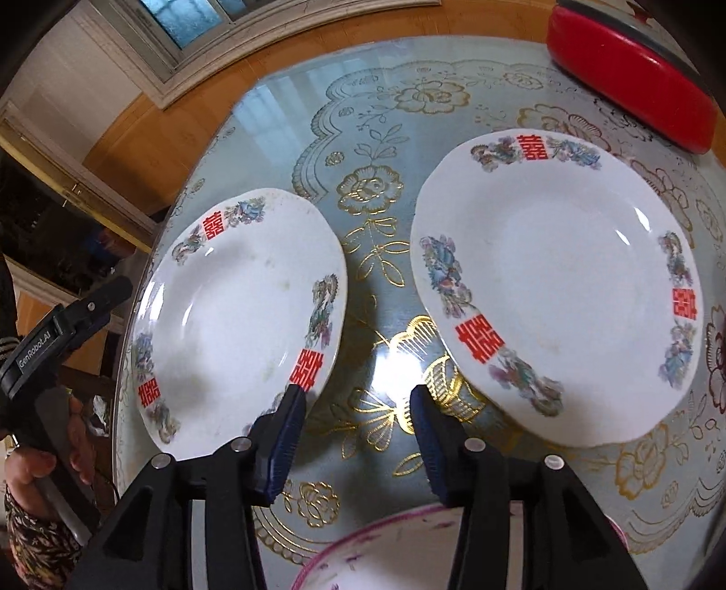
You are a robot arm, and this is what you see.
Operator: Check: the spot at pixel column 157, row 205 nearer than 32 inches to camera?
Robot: no
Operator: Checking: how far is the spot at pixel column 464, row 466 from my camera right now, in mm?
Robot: ~69 millimeters
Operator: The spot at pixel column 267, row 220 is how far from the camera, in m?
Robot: ~0.184 meters
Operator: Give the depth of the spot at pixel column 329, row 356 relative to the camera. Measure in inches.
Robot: ~5.1 inches
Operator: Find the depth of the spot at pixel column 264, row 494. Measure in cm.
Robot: ~6.4 centimeters
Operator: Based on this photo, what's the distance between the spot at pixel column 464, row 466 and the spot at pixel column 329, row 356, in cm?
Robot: ~7.8 centimeters
